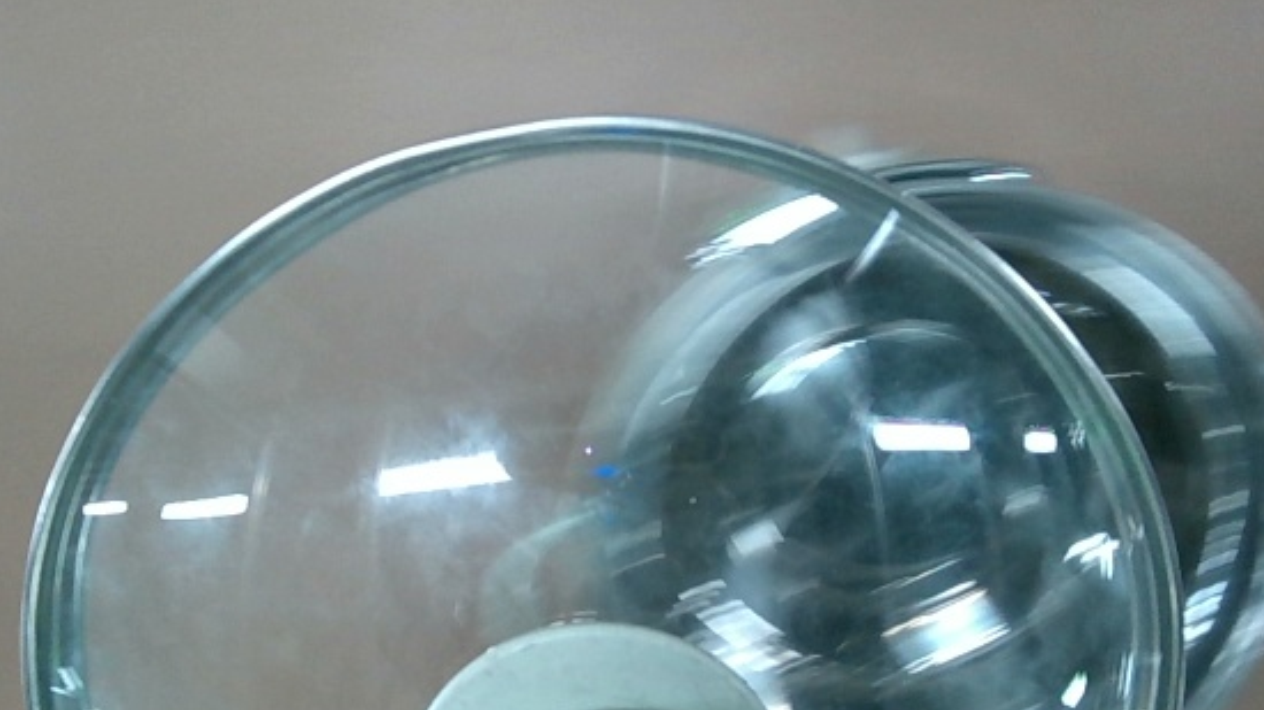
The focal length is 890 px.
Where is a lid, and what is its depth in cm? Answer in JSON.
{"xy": [391, 522], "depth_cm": 21.9}
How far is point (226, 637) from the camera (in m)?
0.21
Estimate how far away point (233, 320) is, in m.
0.20
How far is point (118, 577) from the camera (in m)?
0.20
